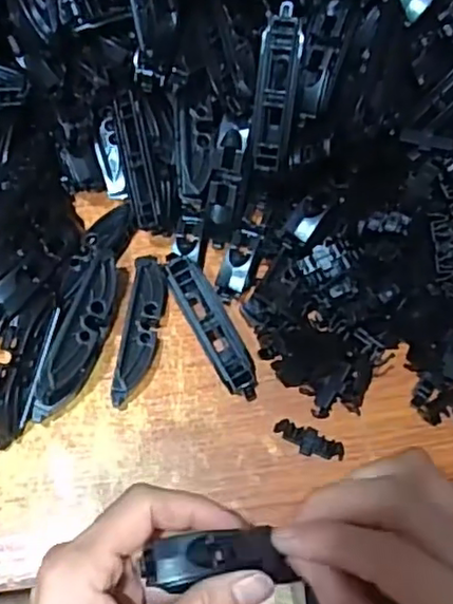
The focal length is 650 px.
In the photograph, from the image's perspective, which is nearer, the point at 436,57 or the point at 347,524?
the point at 347,524

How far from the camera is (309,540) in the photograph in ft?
0.79

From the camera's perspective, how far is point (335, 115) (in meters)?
0.33

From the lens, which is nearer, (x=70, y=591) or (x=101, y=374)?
(x=70, y=591)

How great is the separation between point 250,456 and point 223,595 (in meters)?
0.10

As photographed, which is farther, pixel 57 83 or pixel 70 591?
pixel 57 83

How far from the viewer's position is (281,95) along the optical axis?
1.061 ft

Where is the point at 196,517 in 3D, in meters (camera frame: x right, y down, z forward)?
(-0.011, 0.082, 0.254)

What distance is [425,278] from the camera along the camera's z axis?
33.5 centimetres

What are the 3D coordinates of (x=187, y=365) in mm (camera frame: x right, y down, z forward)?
(-21, 34, 351)

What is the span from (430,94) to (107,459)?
0.25 m

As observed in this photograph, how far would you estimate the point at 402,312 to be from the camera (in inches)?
13.14

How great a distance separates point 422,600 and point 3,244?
240 millimetres

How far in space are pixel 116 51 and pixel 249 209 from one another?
112 millimetres

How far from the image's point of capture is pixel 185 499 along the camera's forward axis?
25.3 cm

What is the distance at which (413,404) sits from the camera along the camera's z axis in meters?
0.35

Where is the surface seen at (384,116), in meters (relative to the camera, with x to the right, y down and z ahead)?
(0.081, -0.094, 0.332)

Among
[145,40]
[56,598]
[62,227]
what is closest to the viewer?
[56,598]

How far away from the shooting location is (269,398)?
34.6 centimetres

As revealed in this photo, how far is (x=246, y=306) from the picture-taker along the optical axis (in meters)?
0.35

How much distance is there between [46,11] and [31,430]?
0.21 meters

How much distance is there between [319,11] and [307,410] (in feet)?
0.68

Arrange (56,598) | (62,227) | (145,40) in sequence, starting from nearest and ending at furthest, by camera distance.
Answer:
1. (56,598)
2. (145,40)
3. (62,227)
